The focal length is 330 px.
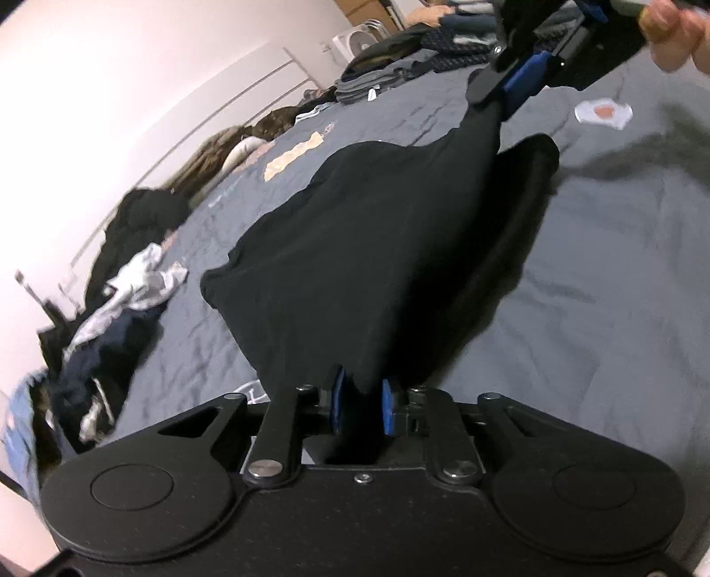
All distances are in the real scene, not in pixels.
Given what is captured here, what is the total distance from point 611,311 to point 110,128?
1.946 meters

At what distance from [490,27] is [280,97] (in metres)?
1.467

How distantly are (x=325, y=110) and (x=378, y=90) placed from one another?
355mm

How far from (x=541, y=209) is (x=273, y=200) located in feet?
1.617

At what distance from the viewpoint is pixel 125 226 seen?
1135 millimetres

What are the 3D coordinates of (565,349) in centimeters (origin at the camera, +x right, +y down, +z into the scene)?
(9.3, 2.6, 13.2)

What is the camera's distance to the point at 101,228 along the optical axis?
4.155 ft

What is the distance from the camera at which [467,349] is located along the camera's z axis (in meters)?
0.163

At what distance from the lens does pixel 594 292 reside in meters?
0.138

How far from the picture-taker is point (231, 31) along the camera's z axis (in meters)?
1.335

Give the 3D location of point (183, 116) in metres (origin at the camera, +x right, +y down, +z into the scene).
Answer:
(-0.927, -0.906, 1.352)

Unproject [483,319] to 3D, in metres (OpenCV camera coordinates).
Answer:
(0.063, 0.014, 0.169)

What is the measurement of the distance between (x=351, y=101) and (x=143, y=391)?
95.0 centimetres

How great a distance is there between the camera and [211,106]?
1.410 meters

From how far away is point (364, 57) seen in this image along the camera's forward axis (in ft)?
2.513

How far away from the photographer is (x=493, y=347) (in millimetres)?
155

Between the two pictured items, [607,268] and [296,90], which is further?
[296,90]

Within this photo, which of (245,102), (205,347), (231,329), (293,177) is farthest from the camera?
(245,102)

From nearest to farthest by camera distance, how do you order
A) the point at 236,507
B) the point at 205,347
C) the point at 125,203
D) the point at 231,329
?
1. the point at 236,507
2. the point at 231,329
3. the point at 205,347
4. the point at 125,203

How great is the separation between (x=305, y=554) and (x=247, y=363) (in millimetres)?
244

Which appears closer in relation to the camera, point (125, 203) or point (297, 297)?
point (297, 297)

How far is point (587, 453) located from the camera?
0.182 feet

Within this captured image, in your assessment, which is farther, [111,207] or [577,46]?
[111,207]
